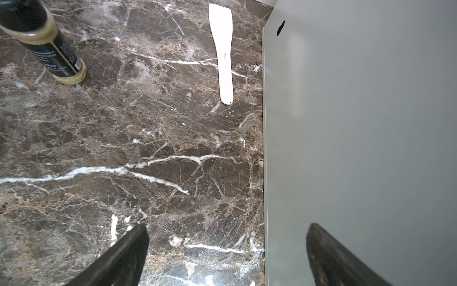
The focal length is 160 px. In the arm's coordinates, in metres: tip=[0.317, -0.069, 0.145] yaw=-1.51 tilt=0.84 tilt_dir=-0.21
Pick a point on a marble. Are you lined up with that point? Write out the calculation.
Marble: at (124, 149)
Going straight down, the gripper lands at: (196, 217)
Error right in the image: about -0.100 m
Error up in the image: about 0.081 m
Image right, in the arm's axes = (cos(yaw), sin(yaw)) = (cos(-1.51), sin(-1.51)) = (0.061, -0.998)
Image up, in the arm's axes = (-sin(yaw), cos(yaw)) = (0.998, 0.061)
Move = error right * image right + error up * image up = -0.100 * (0.061, -0.998) + 0.081 * (0.998, 0.061) = (0.075, 0.105) m
Target = tip + move = (0.317, -0.069) + (0.075, 0.105) = (0.392, 0.036) m
Distance to move = sqrt(0.075^2 + 0.105^2) = 0.129 m
Lined up (within 0.02 m)? 0.129 >= 0.02, so no
